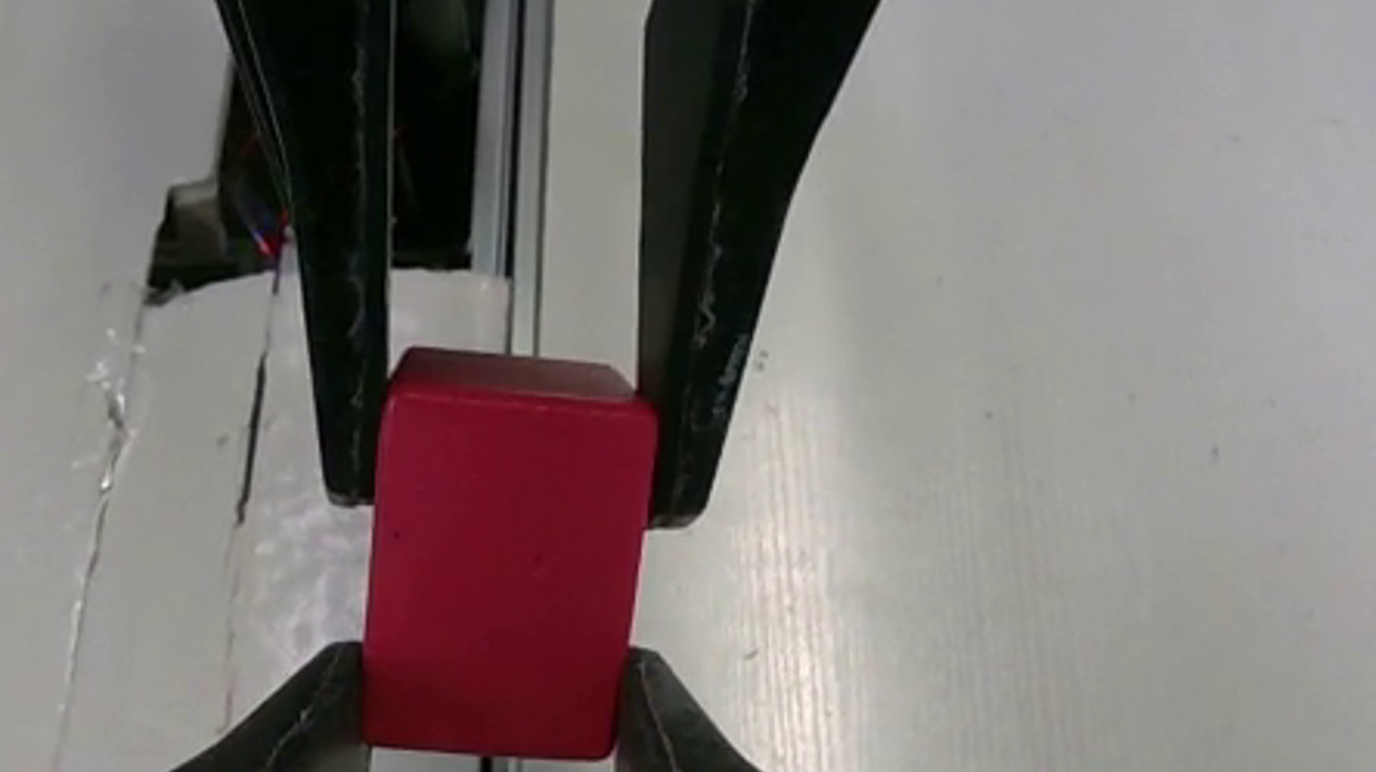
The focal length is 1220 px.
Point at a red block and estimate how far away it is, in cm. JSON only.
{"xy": [516, 457], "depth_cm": 13.5}
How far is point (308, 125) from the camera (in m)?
0.114
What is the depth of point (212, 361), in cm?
47.8
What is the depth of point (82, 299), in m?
0.501
